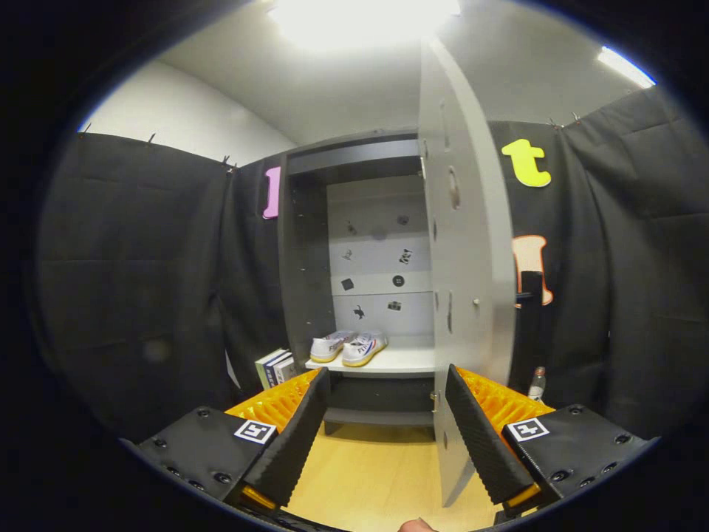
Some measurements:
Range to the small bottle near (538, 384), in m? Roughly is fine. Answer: 0.47 m
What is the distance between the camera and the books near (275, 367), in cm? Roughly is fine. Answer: 65 cm
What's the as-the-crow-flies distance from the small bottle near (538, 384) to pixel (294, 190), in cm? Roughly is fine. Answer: 94 cm
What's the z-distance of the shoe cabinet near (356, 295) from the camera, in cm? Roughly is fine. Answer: 80 cm
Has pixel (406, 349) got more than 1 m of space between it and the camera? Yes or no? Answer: no
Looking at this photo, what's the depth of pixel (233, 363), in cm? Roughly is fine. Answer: 102 cm
